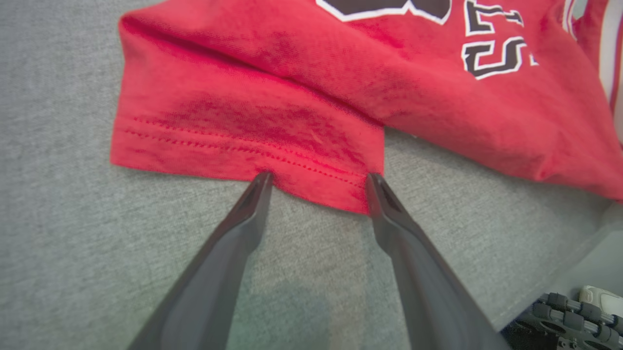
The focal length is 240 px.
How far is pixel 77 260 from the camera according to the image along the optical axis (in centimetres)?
7.7

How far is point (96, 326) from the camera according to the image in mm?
73

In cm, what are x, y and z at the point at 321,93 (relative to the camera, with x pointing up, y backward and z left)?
(3.1, -9.9, -0.4)

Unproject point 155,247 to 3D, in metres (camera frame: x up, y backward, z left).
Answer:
(-0.029, -0.083, 0.056)

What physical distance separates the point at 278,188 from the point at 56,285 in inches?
3.25

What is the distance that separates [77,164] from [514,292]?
7.71 inches

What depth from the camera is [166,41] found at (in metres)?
0.09

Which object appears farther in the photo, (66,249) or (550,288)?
(550,288)

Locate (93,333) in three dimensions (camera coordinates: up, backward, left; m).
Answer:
(-0.054, -0.072, 0.071)

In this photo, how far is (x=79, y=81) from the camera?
0.10 metres

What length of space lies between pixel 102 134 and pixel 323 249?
10.0 centimetres

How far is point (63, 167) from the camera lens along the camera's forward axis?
85mm

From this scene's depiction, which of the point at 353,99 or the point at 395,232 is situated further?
the point at 353,99

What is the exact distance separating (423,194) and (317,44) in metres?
0.08

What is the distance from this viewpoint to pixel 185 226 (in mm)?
88

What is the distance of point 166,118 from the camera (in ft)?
0.28

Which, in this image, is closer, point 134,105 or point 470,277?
point 134,105

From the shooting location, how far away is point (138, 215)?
0.09 metres

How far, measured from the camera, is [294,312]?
0.283 feet

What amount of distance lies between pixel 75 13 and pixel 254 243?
0.15 m

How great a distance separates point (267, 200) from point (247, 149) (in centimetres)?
2.3
